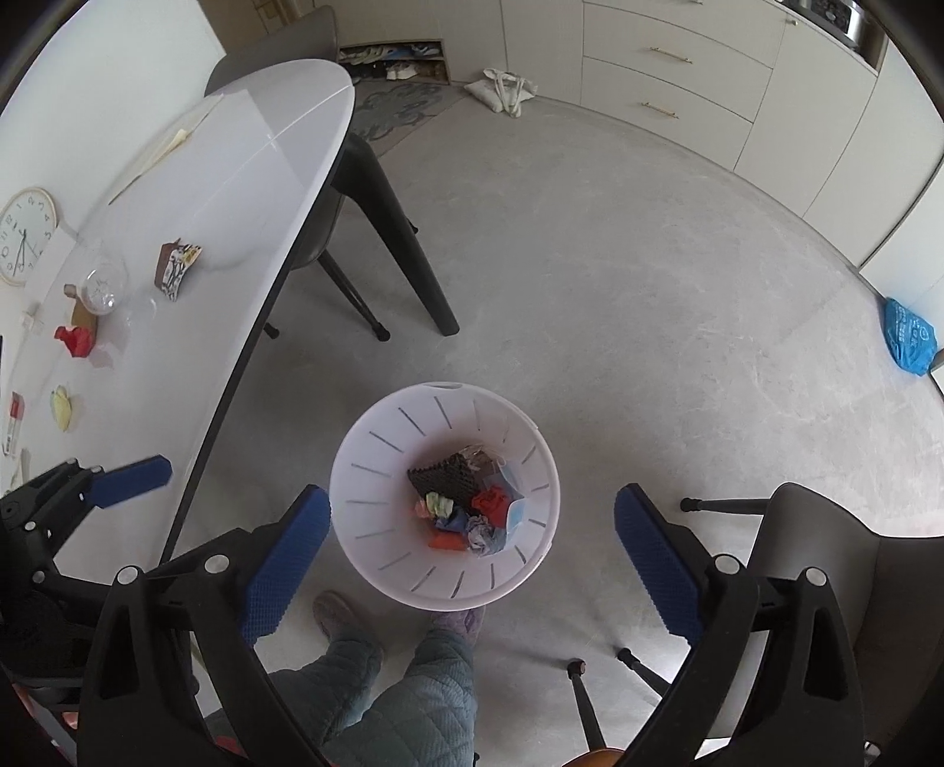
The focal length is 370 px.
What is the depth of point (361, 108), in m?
1.610
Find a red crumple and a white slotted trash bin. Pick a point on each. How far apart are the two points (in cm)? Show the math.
Red crumple: pixel (489, 501), depth ≈ 53.5 cm
White slotted trash bin: pixel (414, 427), depth ≈ 49.2 cm
Offset in the image plane ≈ 15.9 cm
Depth offset = 53.5 − 49.2 = 4.3 cm
Straight-line distance = √(offset in the image plane² + depth offset²) = √(15.9² + 4.3²) = 16.5 cm
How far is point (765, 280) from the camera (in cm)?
97.3
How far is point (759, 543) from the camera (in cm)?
39.2
